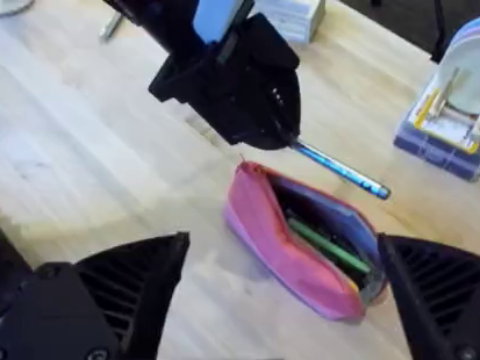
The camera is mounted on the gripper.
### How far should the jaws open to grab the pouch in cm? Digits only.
11.9

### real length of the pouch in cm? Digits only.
22.6

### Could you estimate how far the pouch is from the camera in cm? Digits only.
44.6

